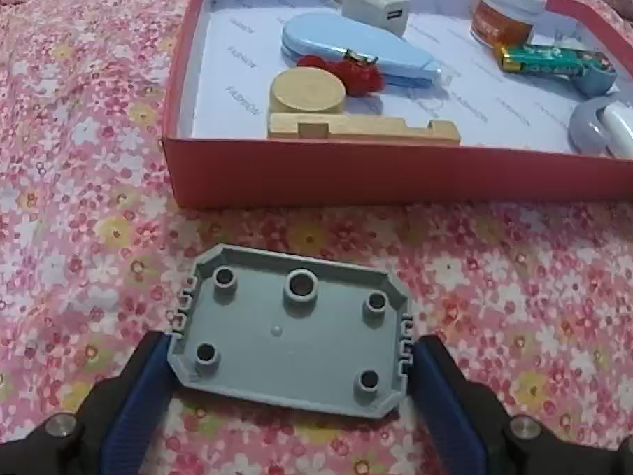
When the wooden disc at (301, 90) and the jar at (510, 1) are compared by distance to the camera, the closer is the wooden disc.
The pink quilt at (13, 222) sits fourteen centimetres from the camera.
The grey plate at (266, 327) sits twelve centimetres from the camera.
